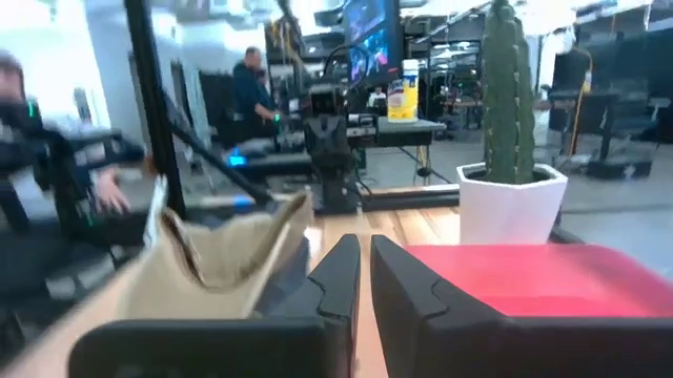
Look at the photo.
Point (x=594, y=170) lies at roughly 387.5 centimetres from the camera.
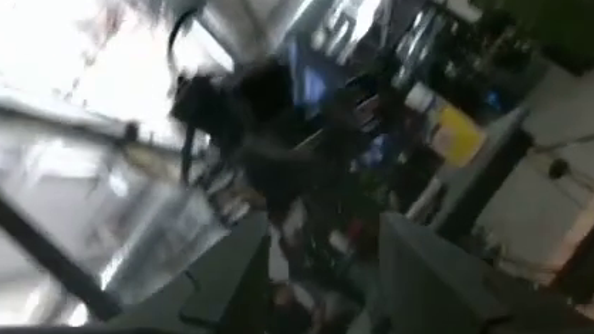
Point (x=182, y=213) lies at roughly 506.0 centimetres from the camera.
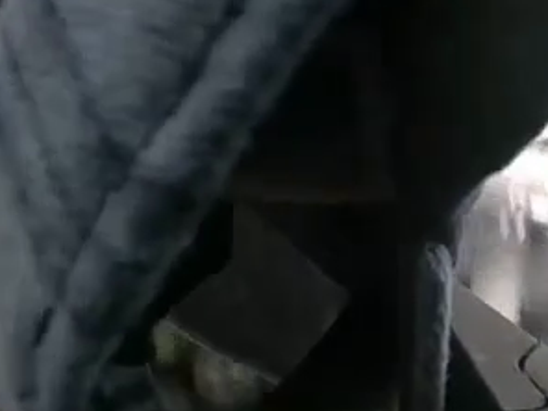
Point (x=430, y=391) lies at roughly 7.5 centimetres from the camera.
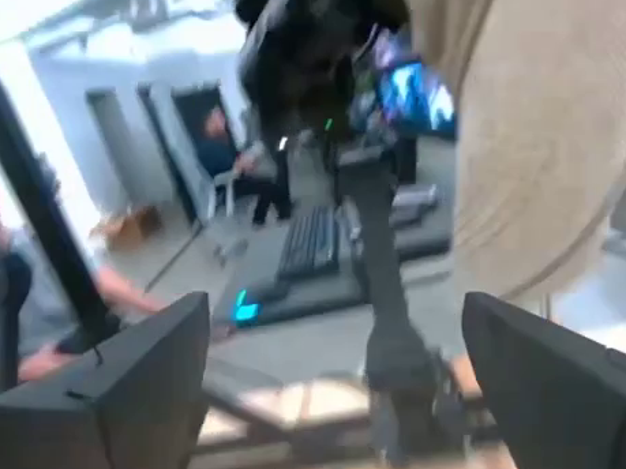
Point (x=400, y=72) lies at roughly 104.1 centimetres from the camera.
